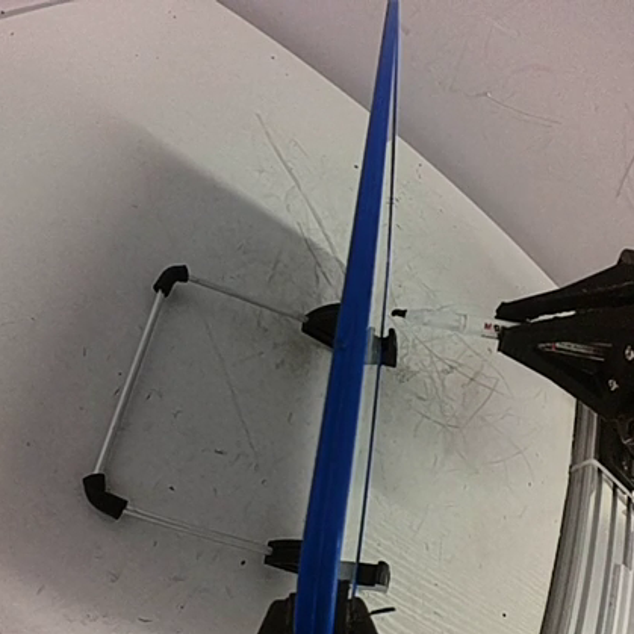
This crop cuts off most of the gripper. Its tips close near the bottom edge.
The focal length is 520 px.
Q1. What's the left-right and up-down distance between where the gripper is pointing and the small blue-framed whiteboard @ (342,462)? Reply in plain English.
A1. Aligning the claw with the small blue-framed whiteboard @ (342,462) in the gripper frame takes 3 mm right and 39 mm up.

